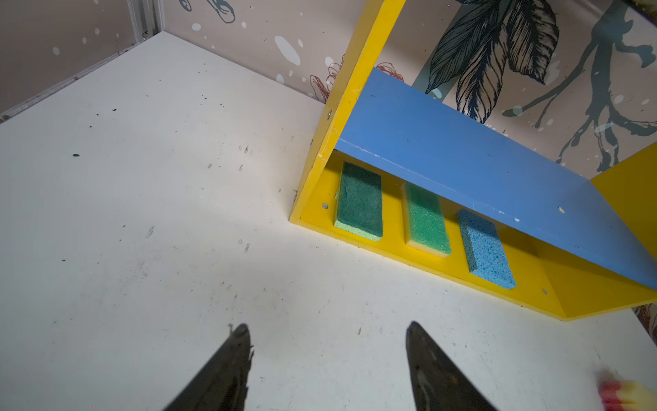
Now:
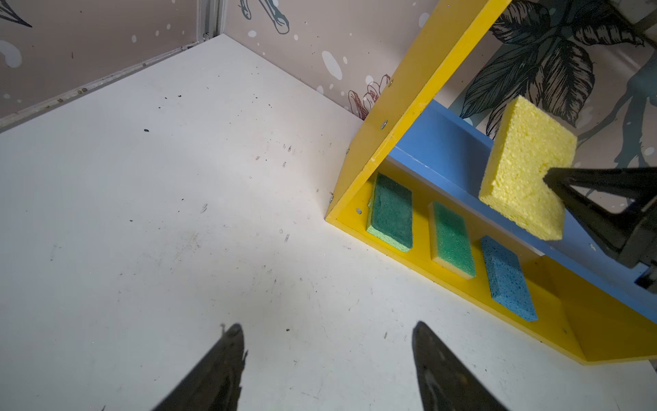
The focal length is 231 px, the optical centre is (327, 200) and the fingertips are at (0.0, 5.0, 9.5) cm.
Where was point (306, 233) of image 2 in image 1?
[269, 238]
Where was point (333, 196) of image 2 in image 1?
[297, 194]
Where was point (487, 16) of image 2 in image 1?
out of view
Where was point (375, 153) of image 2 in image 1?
[321, 148]
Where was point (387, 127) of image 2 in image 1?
[330, 118]
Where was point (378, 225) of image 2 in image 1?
[345, 218]
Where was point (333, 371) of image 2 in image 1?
[304, 379]
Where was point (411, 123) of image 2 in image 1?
[349, 112]
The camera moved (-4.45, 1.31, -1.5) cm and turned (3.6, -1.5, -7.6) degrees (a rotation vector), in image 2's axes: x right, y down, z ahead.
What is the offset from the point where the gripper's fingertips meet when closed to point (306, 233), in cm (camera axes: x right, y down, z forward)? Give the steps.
In image 1: (269, 238)
Lens distortion: small
Corrected for the turn = (269, 238) rotated by (-3.6, 1.5, 7.6) degrees = (269, 245)
Shift in x = 269 - 306 = -37 px
Pixels from centre = 269 - 327 = -58 px
Depth = (focal length * move right - pixels from centre * move ahead) / shift = (231 * (-4.45) - (-58) * (-1.5)) / (-37) = (-1027.95 - 87) / (-37) = -1114.95 / (-37) = 30.1 cm
Right of the camera ≈ -2.7 cm
Down from the camera ≈ 3.9 cm
From the fingertips = (right, down, depth) - fingertips = (-2.7, 3.9, 30.1) - (0.0, 5.0, 9.5) = (-2.7, -1.1, 20.6) cm
Between the fingers? no
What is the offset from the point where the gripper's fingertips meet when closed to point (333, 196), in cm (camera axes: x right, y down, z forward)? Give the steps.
In image 1: (297, 194)
Lens distortion: small
Corrected for the turn = (297, 194) rotated by (-3.6, 1.5, 7.6) degrees = (303, 205)
Shift in x = 303 - 333 = -30 px
Pixels from centre = 303 - 327 = -24 px
Depth = (focal length * move right - pixels from centre * move ahead) / shift = (231 * (-4.45) - (-24) * (-1.5)) / (-30) = (-1027.95 - 36) / (-30) = -1063.95 / (-30) = 35.5 cm
Right of the camera = (x - centre x) * depth / focal length = (333 - 327) * 35.5 / 231 = 0.9 cm
Down from the camera = (y - centre y) * depth / focal length = (196 - 200) * 35.5 / 231 = -0.6 cm
From the fingertips = (right, down, depth) - fingertips = (0.9, -0.6, 35.5) - (0.0, 5.0, 9.5) = (0.9, -5.6, 26.0) cm
Between the fingers? no
